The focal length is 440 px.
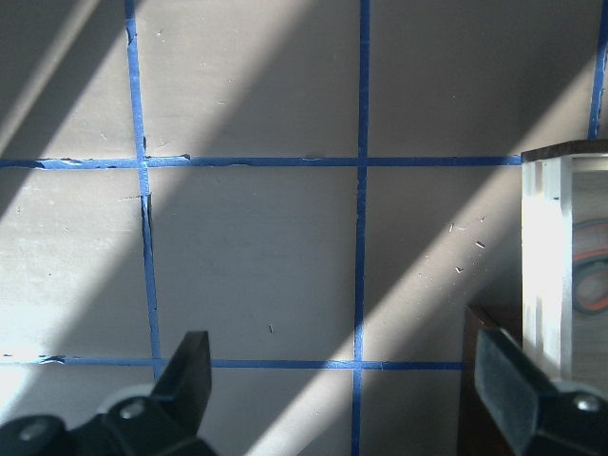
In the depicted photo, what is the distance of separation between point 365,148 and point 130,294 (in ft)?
1.011

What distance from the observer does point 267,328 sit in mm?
506

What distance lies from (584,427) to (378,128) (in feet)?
1.303

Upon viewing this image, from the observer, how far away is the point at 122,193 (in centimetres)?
48.2

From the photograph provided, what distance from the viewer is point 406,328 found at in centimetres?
50.0

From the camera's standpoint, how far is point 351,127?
460 mm

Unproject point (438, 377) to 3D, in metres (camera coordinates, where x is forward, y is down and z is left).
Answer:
(0.509, 0.174, -0.146)

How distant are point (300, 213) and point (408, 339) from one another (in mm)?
189

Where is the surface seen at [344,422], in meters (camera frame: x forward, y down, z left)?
(0.525, 0.232, -0.039)

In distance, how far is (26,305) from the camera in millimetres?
512

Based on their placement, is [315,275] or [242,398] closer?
[315,275]

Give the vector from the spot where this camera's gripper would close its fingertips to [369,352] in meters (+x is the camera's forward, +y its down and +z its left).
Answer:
(0.348, 0.106, -0.054)

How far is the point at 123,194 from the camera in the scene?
48.3cm

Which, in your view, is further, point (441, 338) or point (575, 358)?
point (441, 338)

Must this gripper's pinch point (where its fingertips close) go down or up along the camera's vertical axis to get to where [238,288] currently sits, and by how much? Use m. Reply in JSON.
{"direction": "down", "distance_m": 0.031}

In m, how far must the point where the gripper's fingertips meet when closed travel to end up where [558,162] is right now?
0.255

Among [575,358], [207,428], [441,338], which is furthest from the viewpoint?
[207,428]

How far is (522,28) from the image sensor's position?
0.436 m

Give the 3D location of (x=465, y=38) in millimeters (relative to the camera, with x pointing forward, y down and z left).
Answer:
(440, -187, -152)

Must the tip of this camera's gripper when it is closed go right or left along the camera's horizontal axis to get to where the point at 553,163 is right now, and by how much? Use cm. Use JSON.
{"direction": "right", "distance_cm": 17.3}

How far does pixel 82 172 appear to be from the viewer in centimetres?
48.0

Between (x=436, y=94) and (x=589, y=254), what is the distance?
0.207 m

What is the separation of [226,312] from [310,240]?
127 mm

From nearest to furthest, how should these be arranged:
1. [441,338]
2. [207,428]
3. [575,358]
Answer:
[575,358], [441,338], [207,428]

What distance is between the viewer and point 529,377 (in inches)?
4.32

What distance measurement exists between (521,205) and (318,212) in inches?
8.42
